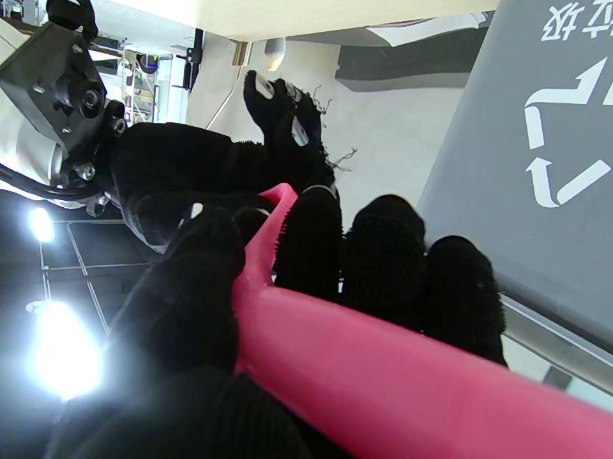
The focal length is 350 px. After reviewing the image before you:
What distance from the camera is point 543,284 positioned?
0.725ft

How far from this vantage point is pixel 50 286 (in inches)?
147.07

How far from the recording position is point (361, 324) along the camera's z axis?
79 mm

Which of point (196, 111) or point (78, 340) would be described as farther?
point (78, 340)

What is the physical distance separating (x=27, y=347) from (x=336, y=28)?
385.0cm

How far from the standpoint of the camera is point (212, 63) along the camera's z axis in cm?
95.2

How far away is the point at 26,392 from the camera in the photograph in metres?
2.65

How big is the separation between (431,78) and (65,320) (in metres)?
3.89

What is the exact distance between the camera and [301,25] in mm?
625

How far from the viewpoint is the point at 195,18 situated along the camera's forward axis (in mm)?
696

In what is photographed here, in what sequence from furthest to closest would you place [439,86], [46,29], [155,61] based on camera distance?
[155,61]
[439,86]
[46,29]

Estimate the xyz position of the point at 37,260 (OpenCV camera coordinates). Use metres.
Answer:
(-3.309, 0.379, 3.943)

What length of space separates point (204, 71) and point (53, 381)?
312.8 centimetres

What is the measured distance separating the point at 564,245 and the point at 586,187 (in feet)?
0.11

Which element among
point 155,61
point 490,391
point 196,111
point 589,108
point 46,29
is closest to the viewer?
point 490,391

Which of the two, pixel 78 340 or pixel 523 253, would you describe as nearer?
pixel 523 253

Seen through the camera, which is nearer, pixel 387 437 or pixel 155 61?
pixel 387 437

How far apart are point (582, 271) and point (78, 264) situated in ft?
16.55

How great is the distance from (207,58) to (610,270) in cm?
101.0

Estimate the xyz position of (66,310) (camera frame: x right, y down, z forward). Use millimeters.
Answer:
(-2495, 847, 3352)

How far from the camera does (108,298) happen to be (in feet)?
12.92

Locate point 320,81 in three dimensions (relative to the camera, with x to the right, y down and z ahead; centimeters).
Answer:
(2.9, -33.0, 79.3)

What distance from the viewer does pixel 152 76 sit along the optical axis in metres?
4.73
